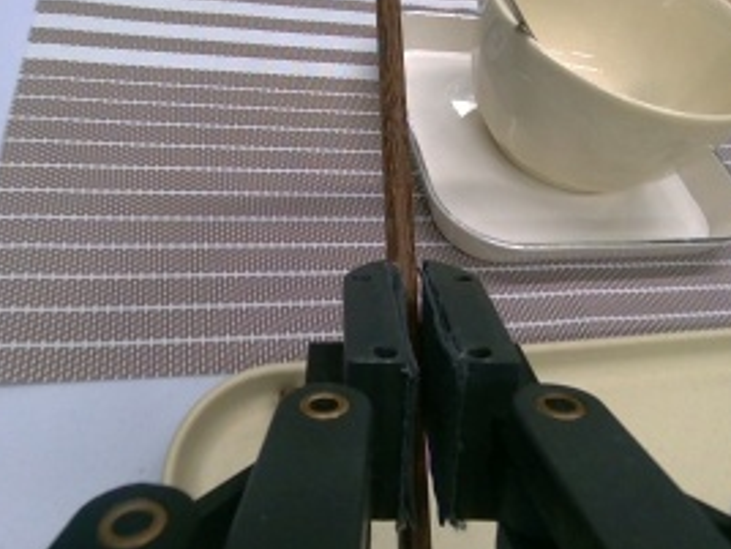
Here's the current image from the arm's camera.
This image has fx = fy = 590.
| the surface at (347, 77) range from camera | 28 centimeters. |
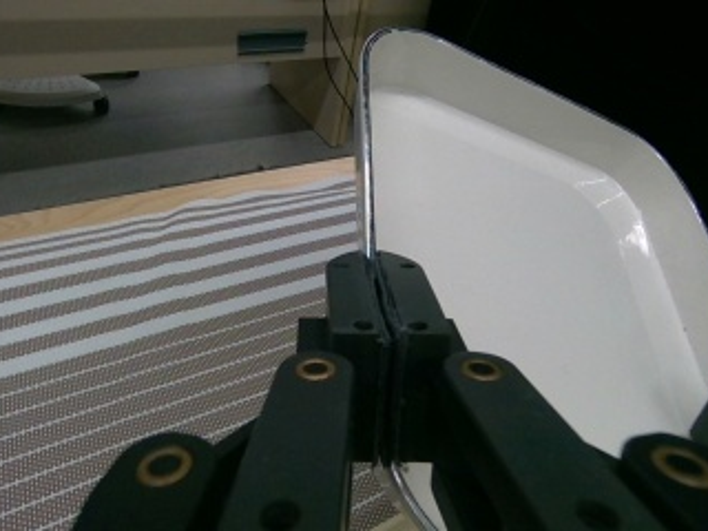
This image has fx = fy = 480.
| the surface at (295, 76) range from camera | 181 centimeters. |
